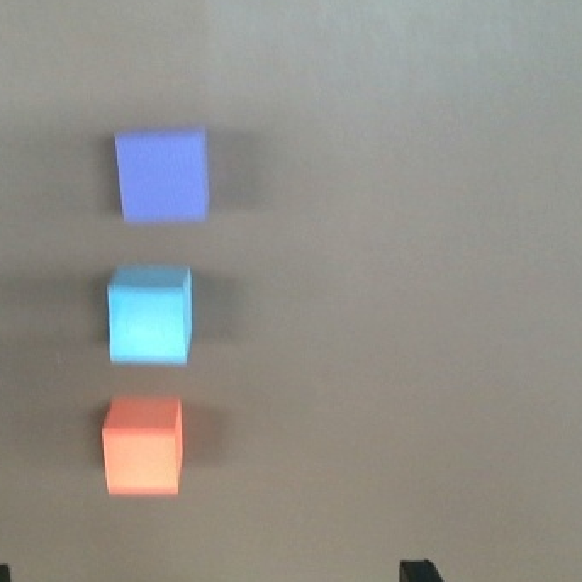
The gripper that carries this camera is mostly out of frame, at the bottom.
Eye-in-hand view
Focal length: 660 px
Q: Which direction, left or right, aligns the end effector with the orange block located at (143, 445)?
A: Left
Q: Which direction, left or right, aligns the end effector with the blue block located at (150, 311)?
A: Left
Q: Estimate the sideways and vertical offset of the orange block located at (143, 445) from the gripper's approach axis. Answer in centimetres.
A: 7.6 cm to the left, 8.1 cm down
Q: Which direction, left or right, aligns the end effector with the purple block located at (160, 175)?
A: Left
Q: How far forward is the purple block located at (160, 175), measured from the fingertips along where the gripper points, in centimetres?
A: 32.7 cm
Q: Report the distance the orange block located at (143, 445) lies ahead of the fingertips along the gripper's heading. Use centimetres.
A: 38.8 cm
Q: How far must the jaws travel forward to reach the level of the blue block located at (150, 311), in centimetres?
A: 34.6 cm
